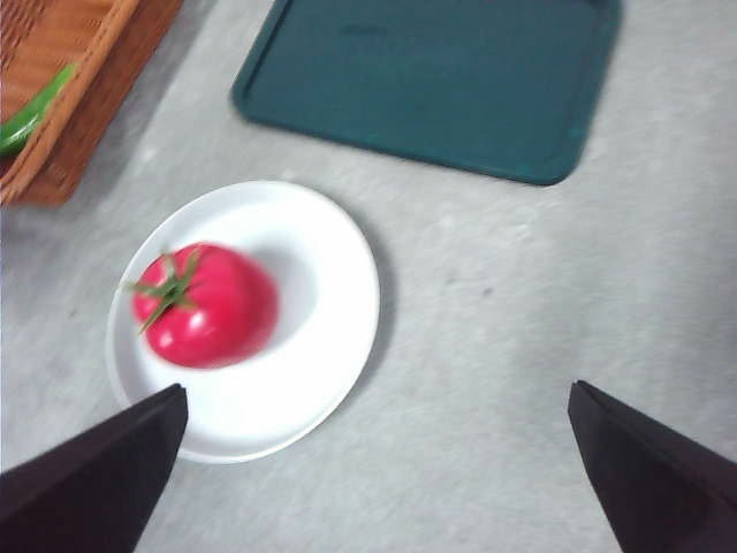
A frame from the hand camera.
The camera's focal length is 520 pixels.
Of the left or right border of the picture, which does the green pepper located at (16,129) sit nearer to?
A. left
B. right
A.
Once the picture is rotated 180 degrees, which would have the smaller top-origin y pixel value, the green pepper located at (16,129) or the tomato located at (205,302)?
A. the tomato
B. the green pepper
A.
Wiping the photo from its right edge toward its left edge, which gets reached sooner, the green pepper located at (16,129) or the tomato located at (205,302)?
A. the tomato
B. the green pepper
A.
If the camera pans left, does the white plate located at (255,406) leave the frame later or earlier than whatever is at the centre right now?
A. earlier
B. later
B.
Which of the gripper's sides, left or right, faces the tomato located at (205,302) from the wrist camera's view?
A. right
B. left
B.
